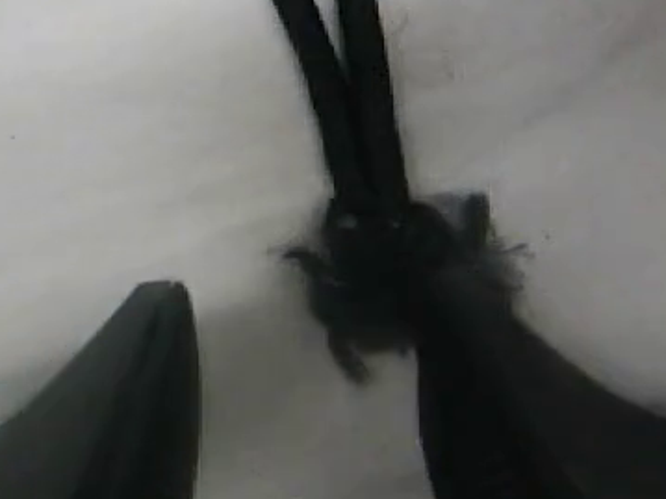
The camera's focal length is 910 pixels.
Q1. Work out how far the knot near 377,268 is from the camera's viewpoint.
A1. About 16.8 centimetres.

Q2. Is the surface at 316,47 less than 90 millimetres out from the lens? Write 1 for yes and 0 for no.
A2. 0

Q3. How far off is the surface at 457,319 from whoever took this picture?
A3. About 10.2 centimetres.

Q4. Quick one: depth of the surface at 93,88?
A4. About 16.3 centimetres.

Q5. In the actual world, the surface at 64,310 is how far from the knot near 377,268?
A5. About 5.8 centimetres.

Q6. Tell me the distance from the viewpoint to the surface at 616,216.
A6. About 16.6 centimetres.

